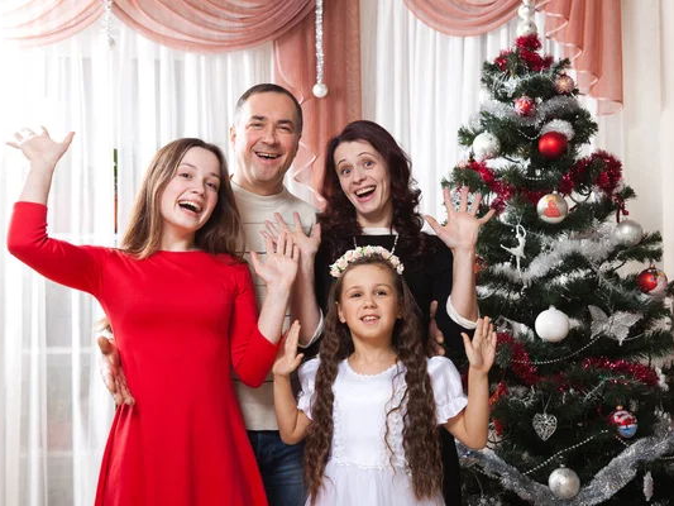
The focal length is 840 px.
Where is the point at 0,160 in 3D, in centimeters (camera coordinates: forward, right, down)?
(345, -138, -38)

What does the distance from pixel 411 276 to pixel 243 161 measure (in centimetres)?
59

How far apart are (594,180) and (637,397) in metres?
0.76

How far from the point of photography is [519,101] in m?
2.89

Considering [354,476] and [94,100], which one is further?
[94,100]

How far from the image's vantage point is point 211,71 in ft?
12.1

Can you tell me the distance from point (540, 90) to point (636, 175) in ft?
4.20

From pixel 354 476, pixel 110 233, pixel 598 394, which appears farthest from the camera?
pixel 110 233

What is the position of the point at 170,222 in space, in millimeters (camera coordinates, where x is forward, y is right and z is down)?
(2096, -415, -77)

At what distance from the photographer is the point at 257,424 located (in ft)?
7.21

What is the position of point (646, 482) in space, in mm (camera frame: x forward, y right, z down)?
(2739, 1011, 749)

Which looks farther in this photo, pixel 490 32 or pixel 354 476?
pixel 490 32

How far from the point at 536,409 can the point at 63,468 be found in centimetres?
198

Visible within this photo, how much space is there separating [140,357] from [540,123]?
5.52 feet

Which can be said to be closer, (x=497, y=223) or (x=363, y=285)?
(x=363, y=285)

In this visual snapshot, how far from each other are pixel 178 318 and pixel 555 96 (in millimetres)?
1650

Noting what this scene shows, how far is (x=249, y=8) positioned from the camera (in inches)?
141

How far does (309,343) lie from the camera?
2223 mm

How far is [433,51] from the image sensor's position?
392 cm

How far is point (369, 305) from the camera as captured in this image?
82.3 inches

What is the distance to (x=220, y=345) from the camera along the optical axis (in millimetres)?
2029

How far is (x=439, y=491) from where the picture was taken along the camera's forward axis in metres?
2.05

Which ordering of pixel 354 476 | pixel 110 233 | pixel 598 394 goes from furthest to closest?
1. pixel 110 233
2. pixel 598 394
3. pixel 354 476
